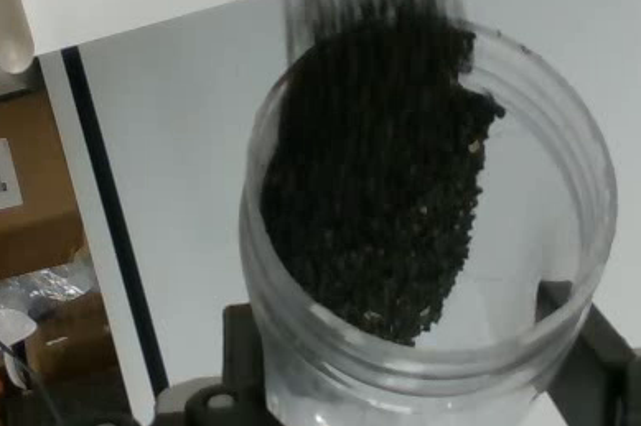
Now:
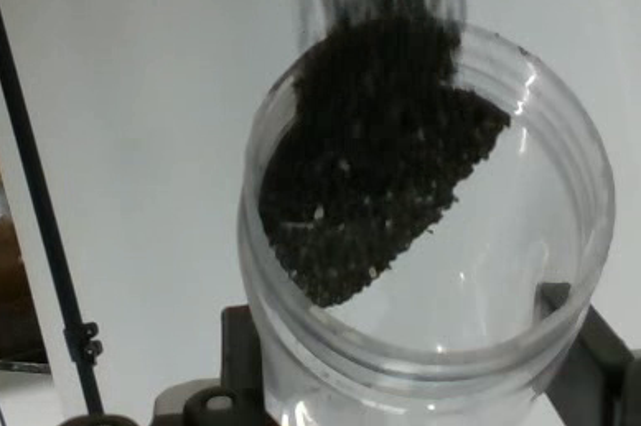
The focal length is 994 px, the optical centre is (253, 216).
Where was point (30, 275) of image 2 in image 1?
[117, 344]
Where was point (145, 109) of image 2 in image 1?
[230, 183]
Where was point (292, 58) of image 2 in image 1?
hidden
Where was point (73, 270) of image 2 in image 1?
[161, 344]
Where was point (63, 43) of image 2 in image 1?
[149, 122]
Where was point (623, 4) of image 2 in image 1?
out of view
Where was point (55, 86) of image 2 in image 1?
[141, 164]
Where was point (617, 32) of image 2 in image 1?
out of view
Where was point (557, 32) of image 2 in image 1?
out of view
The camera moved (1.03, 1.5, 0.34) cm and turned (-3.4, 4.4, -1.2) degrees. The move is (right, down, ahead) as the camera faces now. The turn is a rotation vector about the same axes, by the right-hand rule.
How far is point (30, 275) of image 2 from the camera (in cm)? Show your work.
Match in image 1: (117, 344)
Lens distortion: small
Without the rotation = (117, 344) rotated by (3.4, -4.4, 1.2) degrees = (37, 282)
Parallax in x = 37 - 30 = 7 px, too small to triangulate
Estimated depth ~ 114.2 cm
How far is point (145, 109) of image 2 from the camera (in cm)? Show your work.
Match in image 1: (230, 183)
Lens distortion: small
Without the rotation = (230, 183) rotated by (3.4, -4.4, 1.2) degrees = (154, 122)
Parallax in y = 122 - 109 = 13 px
Pixels from centre = 122 - 216 = -94 px
Depth = (focal length * move down - pixels from centre * move ahead) / parallax = (994 * 1.5 - (-94) * 0.34) / 13 = (1491 - (-31.96)) / 13 = 1522.96 / 13 = 117.2 cm
